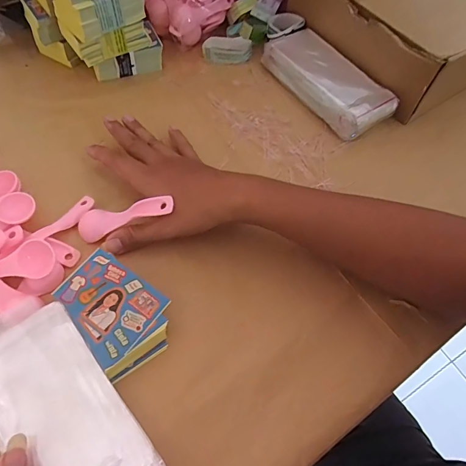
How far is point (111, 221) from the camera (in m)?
0.373
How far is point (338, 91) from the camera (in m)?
0.503
